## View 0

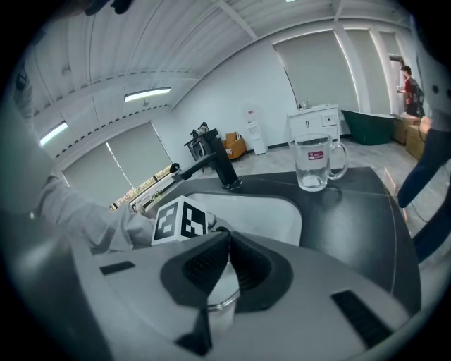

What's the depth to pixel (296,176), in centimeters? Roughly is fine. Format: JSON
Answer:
{"estimate_cm": 24}
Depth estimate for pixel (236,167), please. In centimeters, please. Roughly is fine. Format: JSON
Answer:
{"estimate_cm": 259}
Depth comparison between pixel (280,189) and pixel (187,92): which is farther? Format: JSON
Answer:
{"estimate": "pixel (187,92)"}
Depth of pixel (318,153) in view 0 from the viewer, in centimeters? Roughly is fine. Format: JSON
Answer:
{"estimate_cm": 14}
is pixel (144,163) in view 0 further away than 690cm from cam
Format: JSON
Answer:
{"estimate": false}
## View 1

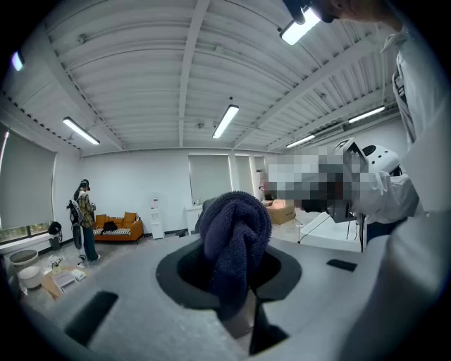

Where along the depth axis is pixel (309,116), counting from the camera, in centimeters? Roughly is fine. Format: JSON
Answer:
{"estimate_cm": 220}
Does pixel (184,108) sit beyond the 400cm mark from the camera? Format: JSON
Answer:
{"estimate": false}
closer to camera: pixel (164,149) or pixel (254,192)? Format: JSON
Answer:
{"estimate": "pixel (164,149)"}
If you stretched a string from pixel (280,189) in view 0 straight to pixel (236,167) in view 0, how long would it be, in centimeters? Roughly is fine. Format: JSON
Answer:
{"estimate_cm": 239}
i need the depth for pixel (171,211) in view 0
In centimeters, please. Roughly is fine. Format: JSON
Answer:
{"estimate_cm": 14}
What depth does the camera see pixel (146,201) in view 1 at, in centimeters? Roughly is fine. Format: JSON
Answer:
{"estimate_cm": 270}
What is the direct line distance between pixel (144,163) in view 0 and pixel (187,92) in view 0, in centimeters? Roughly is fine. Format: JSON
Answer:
{"estimate_cm": 279}
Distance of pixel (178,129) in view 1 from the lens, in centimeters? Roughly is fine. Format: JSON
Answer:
{"estimate_cm": 249}
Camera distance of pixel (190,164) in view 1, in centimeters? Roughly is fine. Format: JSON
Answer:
{"estimate_cm": 344}
